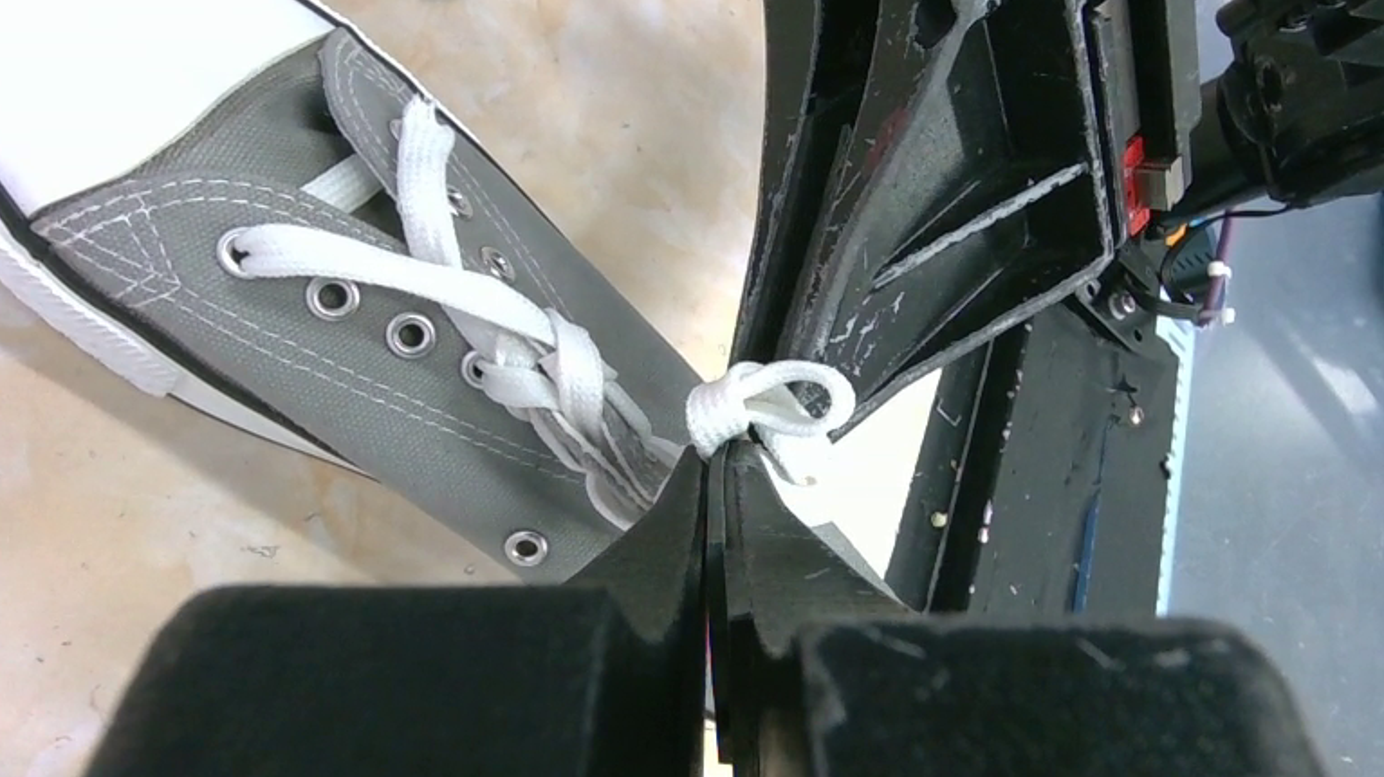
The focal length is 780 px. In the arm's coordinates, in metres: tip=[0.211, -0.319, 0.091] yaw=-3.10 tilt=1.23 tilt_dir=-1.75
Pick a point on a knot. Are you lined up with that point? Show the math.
Knot: pixel (738, 404)
Spot straight below the gripper: (568, 503)
Offset right in the picture ≈ -0.008 m (measured parallel to the ground, though from here the point appears right of the landing spot)
Offset up in the picture ≈ 0.006 m
Picture right, in the arm's axes = (cos(yaw), sin(yaw)) = (cos(-3.10), sin(-3.10)) = (-0.999, -0.042)
Picture up, in the arm's axes = (-sin(yaw), cos(yaw)) = (0.042, -0.999)
Move = offset right × picture right + offset up × picture up = -0.008 × (-0.999, -0.042) + 0.006 × (0.042, -0.999) = (0.008, -0.006) m
Goal = tip + move = (0.211, -0.319) + (0.008, -0.006) = (0.219, -0.325) m
Distance to move = √(0.008² + (-0.006)²) = 0.010 m
Lined up (within 0.02 m)? 0.010 < 0.02, so yes
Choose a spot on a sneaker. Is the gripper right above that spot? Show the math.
Sneaker: pixel (222, 193)
Spot straight below the gripper: (568, 503)
Offset right in the picture ≈ -0.089 m
Offset up in the picture ≈ 0.045 m
Picture right, in the arm's axes = (cos(yaw), sin(yaw)) = (cos(-3.10), sin(-3.10)) = (-0.999, -0.042)
Picture up, in the arm's axes = (-sin(yaw), cos(yaw)) = (0.042, -0.999)
Move = offset right × picture right + offset up × picture up = -0.089 × (-0.999, -0.042) + 0.045 × (0.042, -0.999) = (0.091, -0.041) m
Goal = tip + move = (0.211, -0.319) + (0.091, -0.041) = (0.302, -0.360) m
Distance to move = √(0.091² + (-0.041)²) = 0.100 m
Lined up (within 0.02 m)? 0.100 ≥ 0.02, so no
